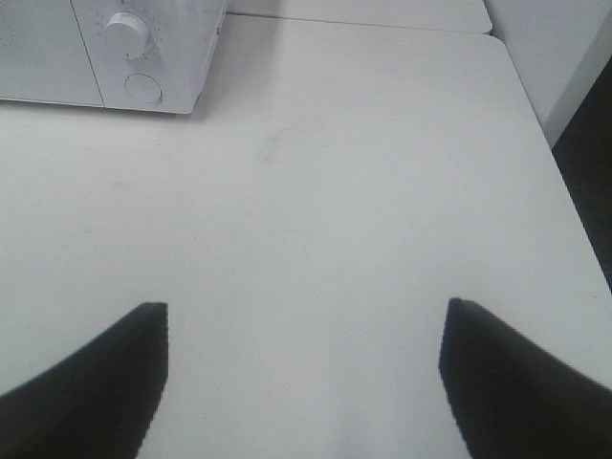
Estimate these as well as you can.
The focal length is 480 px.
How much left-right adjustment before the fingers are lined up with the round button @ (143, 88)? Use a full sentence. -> The left-right offset of the round button @ (143, 88) with respect to the end effector is 15.7cm to the left.
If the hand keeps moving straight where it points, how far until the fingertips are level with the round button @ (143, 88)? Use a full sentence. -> Projected onto the approach axis, the distance from the fingertips to the round button @ (143, 88) comes to 40.3cm.
